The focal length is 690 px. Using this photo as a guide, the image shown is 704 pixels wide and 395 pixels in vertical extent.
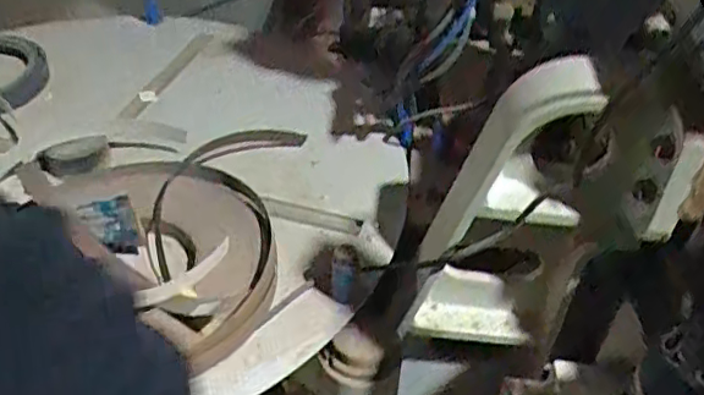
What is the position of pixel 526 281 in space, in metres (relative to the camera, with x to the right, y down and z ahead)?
(0.172, 0.083, 0.680)

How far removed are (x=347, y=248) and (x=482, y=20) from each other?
0.335 metres

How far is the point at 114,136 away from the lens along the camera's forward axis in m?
0.770

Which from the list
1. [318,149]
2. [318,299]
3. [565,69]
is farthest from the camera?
[318,149]

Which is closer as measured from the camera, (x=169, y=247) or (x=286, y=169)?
(x=169, y=247)

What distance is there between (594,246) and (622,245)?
2.5 cm

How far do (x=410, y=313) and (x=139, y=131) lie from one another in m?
0.362

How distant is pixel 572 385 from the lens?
23.60 inches

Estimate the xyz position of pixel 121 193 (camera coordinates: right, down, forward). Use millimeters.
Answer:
(-236, -4, 698)

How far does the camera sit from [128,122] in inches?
30.19

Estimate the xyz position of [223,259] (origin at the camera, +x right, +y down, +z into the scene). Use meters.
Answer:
(-0.117, 0.056, 0.619)

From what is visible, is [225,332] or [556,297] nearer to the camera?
[225,332]

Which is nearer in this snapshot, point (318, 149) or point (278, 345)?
point (278, 345)

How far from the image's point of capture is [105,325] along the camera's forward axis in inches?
18.18

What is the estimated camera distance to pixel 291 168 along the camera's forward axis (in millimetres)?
837

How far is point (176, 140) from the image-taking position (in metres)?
0.768

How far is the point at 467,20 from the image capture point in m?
0.681

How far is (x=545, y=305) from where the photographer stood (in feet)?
2.228

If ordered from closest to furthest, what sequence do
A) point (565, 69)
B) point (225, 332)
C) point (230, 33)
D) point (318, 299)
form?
point (565, 69), point (225, 332), point (318, 299), point (230, 33)

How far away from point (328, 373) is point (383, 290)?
0.312ft

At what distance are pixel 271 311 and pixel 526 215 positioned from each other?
0.242 metres

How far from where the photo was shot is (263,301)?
614mm

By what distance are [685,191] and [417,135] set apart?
343 millimetres
